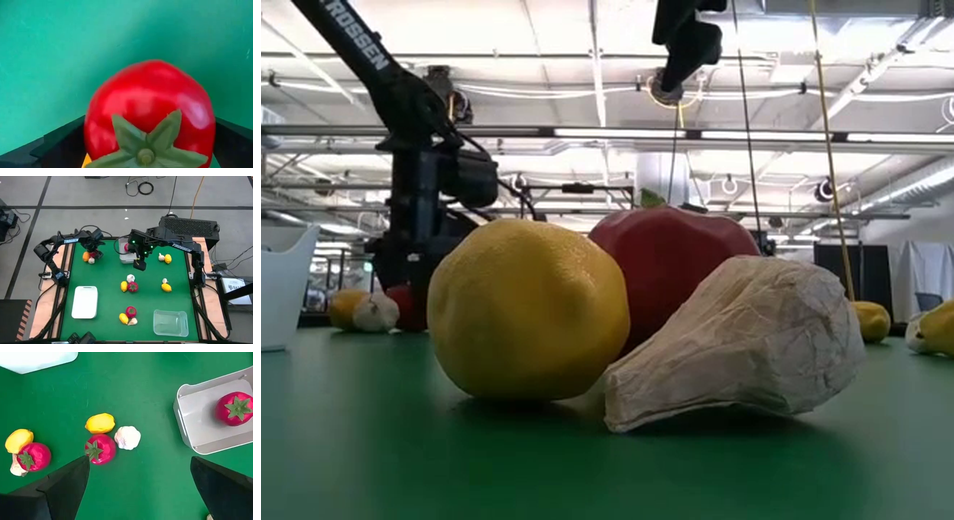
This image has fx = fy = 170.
**need to line up on the red tomato at <147, 121>, how much each way
I need it in m.**
0.004 m to the left and 0.023 m up

